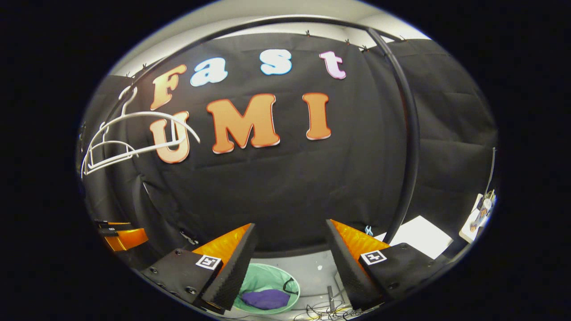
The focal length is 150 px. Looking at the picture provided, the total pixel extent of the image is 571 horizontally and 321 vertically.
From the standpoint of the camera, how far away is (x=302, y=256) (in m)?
1.13

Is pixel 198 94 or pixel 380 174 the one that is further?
pixel 380 174

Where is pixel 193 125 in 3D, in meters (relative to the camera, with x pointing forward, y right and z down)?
(0.646, -0.515, -0.239)

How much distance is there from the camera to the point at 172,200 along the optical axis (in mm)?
711

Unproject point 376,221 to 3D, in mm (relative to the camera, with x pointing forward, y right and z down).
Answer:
(1062, 857, 622)

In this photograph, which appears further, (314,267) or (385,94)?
(314,267)

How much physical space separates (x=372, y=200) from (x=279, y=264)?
1.10 metres

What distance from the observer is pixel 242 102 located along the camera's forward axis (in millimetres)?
682

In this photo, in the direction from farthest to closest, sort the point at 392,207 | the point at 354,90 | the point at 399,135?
the point at 392,207 > the point at 399,135 > the point at 354,90

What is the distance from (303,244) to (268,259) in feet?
1.56

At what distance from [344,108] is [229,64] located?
782mm

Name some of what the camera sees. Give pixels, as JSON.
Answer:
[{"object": "curved black rail", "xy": [411, 133]}, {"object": "hamper", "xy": [263, 276]}, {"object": "purple clothes", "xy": [266, 298]}]

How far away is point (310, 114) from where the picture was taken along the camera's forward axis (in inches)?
29.76

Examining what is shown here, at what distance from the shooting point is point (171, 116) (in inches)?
22.29

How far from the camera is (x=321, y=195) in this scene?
0.89 metres

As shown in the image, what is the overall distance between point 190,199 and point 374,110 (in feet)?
4.64

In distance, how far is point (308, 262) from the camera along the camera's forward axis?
104.3 cm

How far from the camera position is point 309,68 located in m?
0.69
